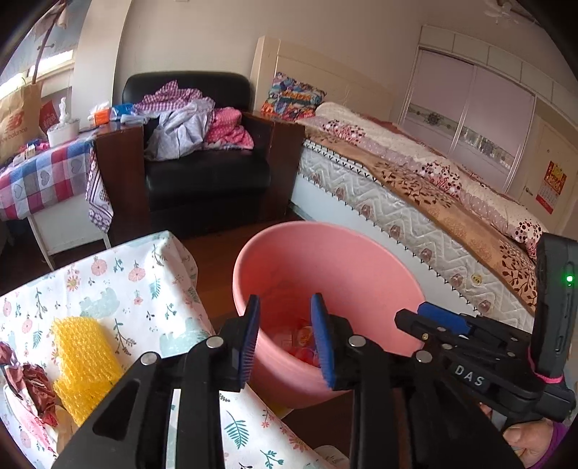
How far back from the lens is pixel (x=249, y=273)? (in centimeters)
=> 24.4 centimetres.
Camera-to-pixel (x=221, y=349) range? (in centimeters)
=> 7.6 centimetres.
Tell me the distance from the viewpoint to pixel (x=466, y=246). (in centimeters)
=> 56.3 centimetres.
